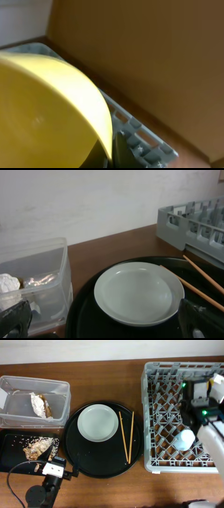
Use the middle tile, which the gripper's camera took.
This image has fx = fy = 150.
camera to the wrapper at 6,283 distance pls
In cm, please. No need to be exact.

The depth is 35 centimetres.

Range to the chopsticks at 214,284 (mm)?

Somewhere near 320 millimetres.

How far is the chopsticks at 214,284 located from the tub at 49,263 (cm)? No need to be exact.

It comes to 40 centimetres.

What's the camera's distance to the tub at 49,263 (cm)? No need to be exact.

The camera is 41 centimetres from the tub at 49,263.

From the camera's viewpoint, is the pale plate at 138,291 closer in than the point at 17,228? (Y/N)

Y

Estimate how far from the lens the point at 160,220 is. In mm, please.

566 millimetres.

